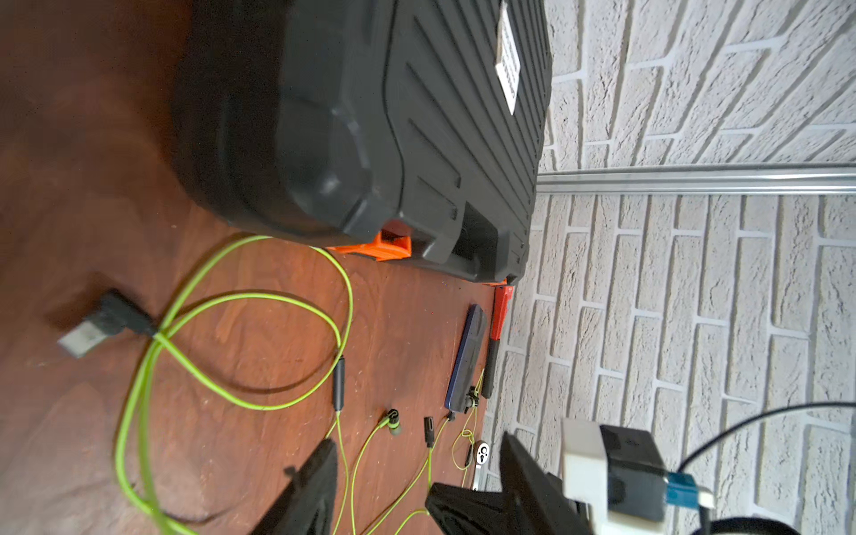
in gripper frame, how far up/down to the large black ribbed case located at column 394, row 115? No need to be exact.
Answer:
Go 0.09m up.
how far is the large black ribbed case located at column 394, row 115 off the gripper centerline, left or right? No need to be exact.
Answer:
Close to 0.01m to the left.
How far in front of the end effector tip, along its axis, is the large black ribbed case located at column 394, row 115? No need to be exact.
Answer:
Approx. 0.07m.
